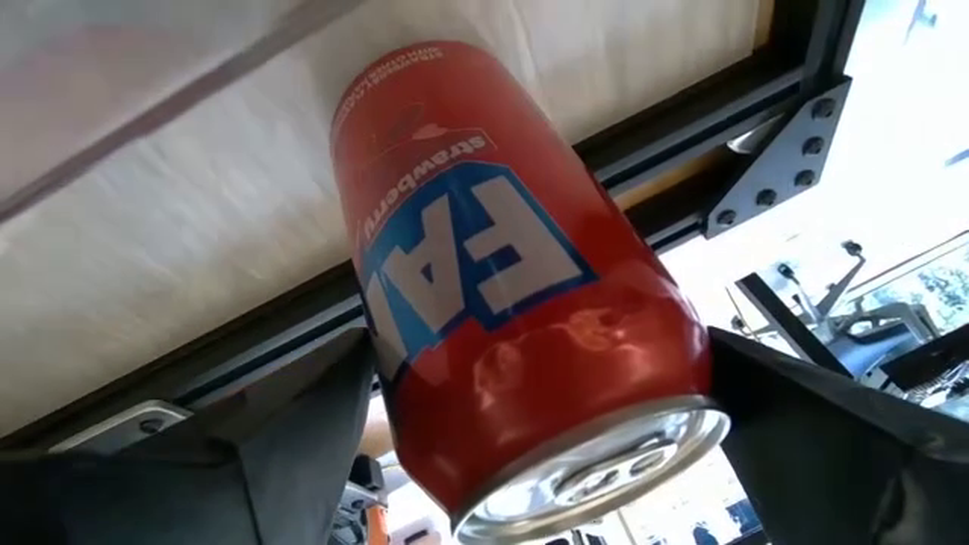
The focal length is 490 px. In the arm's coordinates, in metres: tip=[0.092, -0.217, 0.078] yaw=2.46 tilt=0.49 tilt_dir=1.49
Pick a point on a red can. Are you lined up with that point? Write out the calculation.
Red can: at (515, 305)
Spot straight below the gripper: (531, 354)
Gap right in the picture ≈ -0.007 m
Gap up in the picture ≈ 0.024 m
Picture right, in the arm's axes = (cos(yaw), sin(yaw)) = (cos(2.46), sin(2.46)) = (-0.777, 0.630)
Picture up, in the arm's axes = (-sin(yaw), cos(yaw)) = (-0.630, -0.777)
Move = gap right * picture right + gap up * picture up = -0.007 * (-0.777, 0.630) + 0.024 * (-0.630, -0.777) = (-0.010, -0.023) m
Goal = tip + move = (0.092, -0.217) + (-0.010, -0.023) = (0.082, -0.240) m
Length of the move = sqrt((-0.010)^2 + (-0.023)^2) = 0.025 m
Lined up (within 0.02 m)? 0.025 >= 0.02, so no
